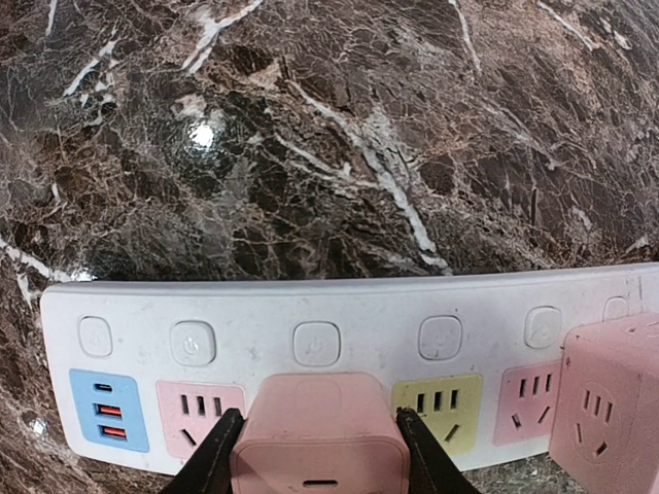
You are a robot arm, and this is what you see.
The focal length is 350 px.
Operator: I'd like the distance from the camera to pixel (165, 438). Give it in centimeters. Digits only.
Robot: 11.2
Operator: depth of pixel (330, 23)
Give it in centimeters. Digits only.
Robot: 13.9
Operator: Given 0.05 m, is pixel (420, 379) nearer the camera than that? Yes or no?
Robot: no
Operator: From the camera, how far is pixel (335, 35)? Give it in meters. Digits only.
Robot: 0.139
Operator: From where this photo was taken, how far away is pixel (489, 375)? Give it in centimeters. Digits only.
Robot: 11.1
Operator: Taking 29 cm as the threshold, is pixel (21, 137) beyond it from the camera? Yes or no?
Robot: no
